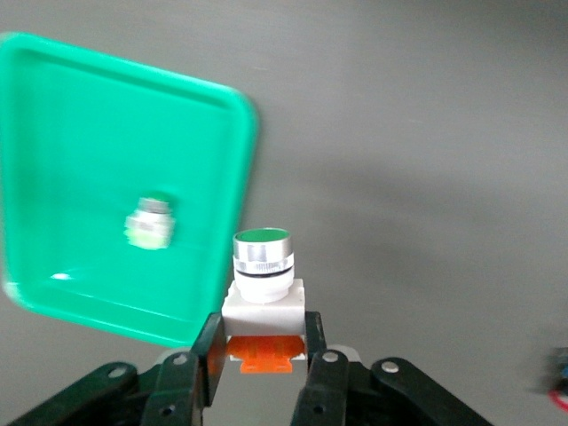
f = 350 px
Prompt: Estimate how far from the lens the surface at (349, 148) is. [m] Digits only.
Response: 0.367

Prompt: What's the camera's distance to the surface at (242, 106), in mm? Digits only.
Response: 335

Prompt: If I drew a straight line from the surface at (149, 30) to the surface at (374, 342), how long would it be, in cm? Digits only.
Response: 44.7

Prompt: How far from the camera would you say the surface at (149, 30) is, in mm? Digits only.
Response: 341

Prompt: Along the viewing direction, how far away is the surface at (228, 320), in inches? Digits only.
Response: 6.1

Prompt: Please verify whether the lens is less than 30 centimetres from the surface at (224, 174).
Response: nope

